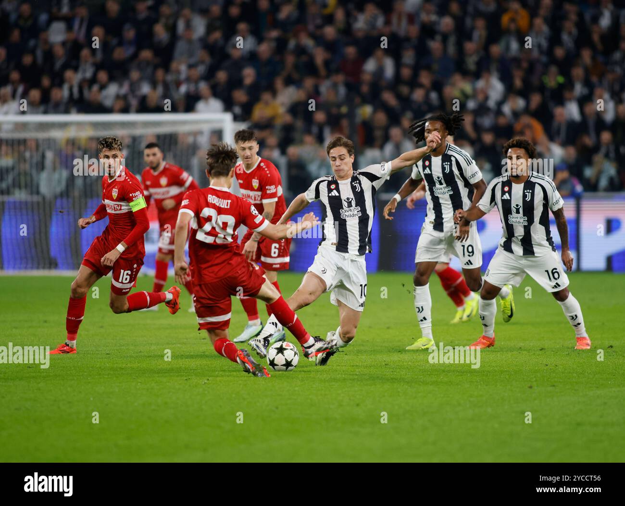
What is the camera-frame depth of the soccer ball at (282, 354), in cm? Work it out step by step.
Edge pixels: (266, 356), (299, 356)
Physical span across the view ≈ 26.7 cm
Span in pixels = 299 − 266 = 33 px
Focal length ≈ 870 px
Depth = focal length × physical span / span in pixels = 870 × 26.7 / 33 = 703.9 cm
